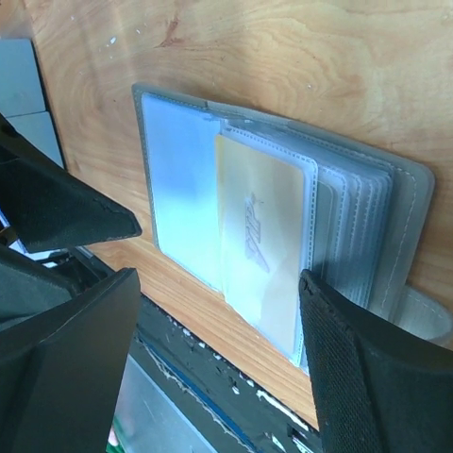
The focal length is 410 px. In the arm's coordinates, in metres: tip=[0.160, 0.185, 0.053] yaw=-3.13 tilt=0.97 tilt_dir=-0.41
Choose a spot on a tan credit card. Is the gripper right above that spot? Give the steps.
Tan credit card: at (260, 183)
Going straight down, the gripper lands at: (267, 254)
Gap right in the image ≈ -0.005 m
Gap up in the image ≈ 0.029 m
Image right, in the arm's axes = (cos(yaw), sin(yaw)) = (cos(-3.13), sin(-3.13)) = (-1.000, -0.012)
Image up, in the arm's axes = (-sin(yaw), cos(yaw)) = (0.012, -1.000)
Move = gap right × image right + gap up × image up = -0.005 × (-1.000, -0.012) + 0.029 × (0.012, -1.000) = (0.005, -0.029) m
Goal = tip + move = (0.160, 0.185) + (0.005, -0.029) = (0.165, 0.156) m
Length of the move = √(0.005² + (-0.029)²) = 0.029 m
Lined up (within 0.02 m)? 0.029 ≥ 0.02, so no
